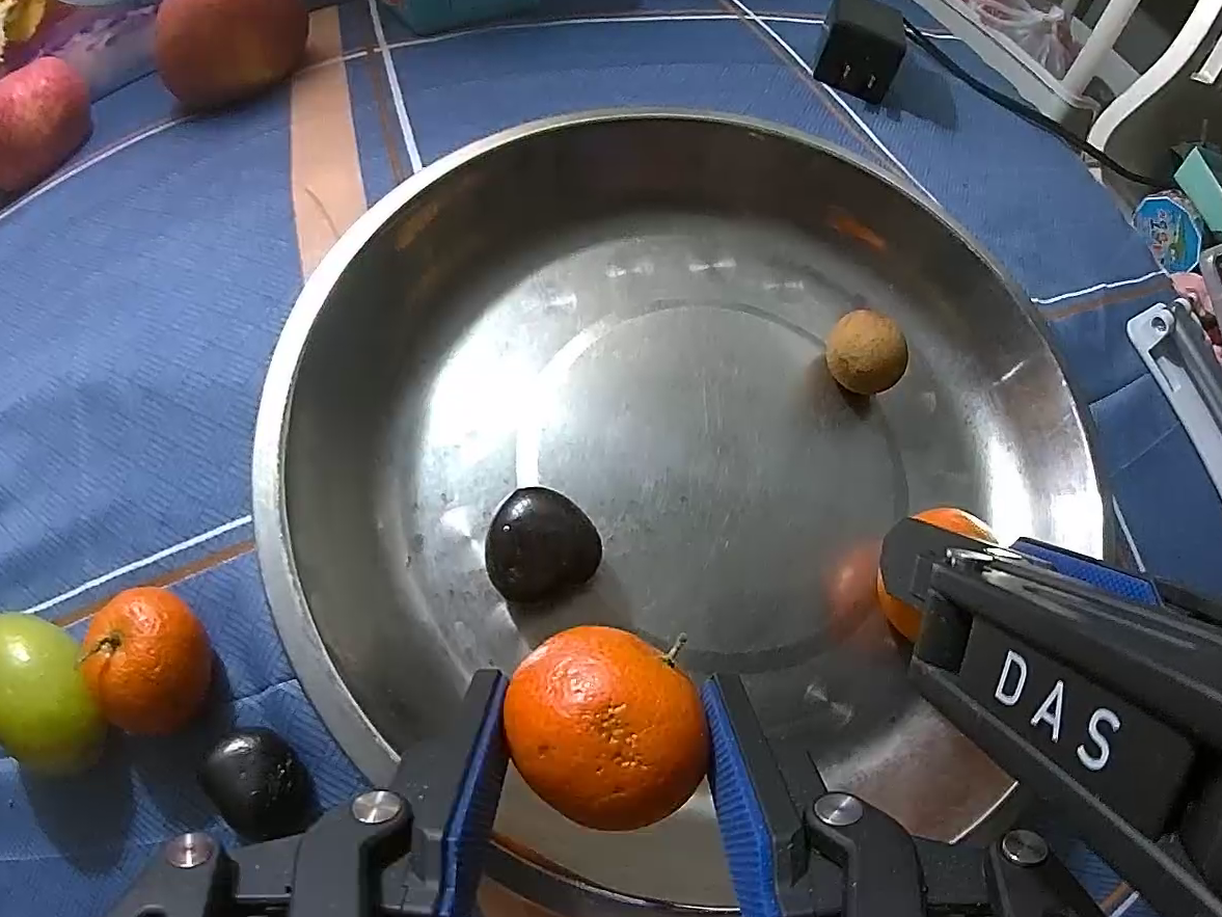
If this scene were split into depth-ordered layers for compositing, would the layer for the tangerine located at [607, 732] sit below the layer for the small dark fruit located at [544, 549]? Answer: no
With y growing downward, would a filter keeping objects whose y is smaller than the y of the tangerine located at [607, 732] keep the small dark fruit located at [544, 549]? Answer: yes
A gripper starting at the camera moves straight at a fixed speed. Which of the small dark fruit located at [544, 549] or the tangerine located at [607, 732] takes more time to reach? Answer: the small dark fruit
